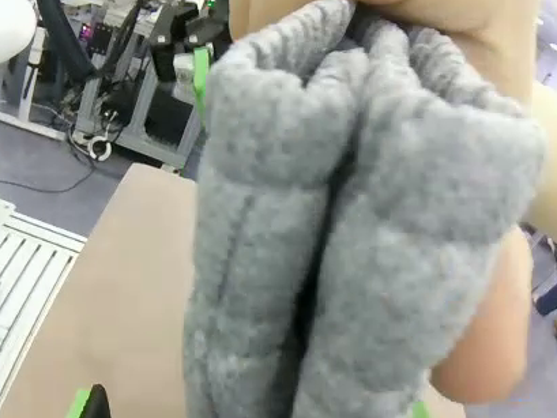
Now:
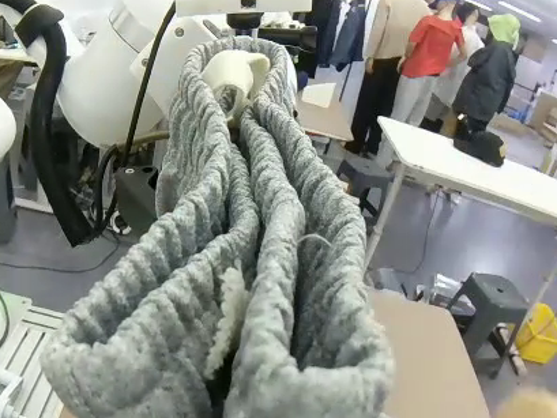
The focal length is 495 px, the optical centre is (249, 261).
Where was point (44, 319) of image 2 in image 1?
[25, 226]
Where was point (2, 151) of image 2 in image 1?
[16, 47]
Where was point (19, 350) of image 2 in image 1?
out of view
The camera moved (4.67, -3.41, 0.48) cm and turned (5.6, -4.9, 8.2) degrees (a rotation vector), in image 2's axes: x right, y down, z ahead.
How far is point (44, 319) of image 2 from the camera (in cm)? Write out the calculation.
Match in image 1: (25, 226)
Lens distortion: too large to triangulate
Depth ≈ 82.6 cm
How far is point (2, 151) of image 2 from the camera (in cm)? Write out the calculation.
Match in image 1: (16, 47)
Lens distortion: too large to triangulate
Depth ≈ 62.4 cm
